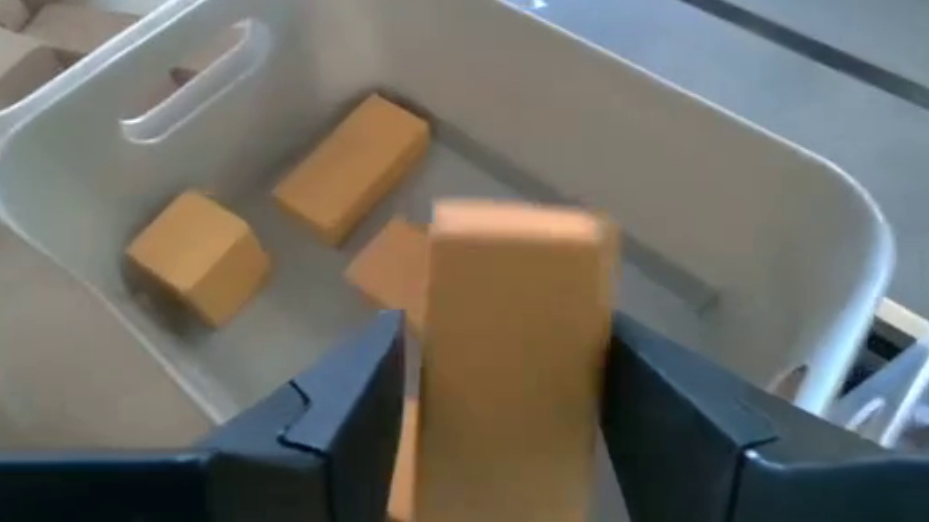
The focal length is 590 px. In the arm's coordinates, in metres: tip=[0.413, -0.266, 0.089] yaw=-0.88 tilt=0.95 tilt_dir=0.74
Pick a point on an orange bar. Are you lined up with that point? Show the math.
Orange bar: at (517, 355)
Where the gripper would land, going straight down: (503, 331)
Offset right in the picture ~ 0.002 m
Offset up in the picture ~ -0.010 m
Picture right, in the arm's axes = (cos(yaw), sin(yaw)) = (cos(-0.88), sin(-0.88)) = (0.637, -0.771)
Picture up, in the arm's axes = (-sin(yaw), cos(yaw)) = (0.771, 0.637)
Move = offset right * picture right + offset up * picture up = 0.002 * (0.637, -0.771) + (-0.010) * (0.771, 0.637) = (-0.006, -0.008) m
Target = tip + move = (0.413, -0.266) + (-0.006, -0.008) = (0.407, -0.274) m
Length of the move = sqrt((-0.006)**2 + (-0.008)**2) = 0.010 m
Lined up (within 0.02 m)? 0.010 < 0.02, so yes
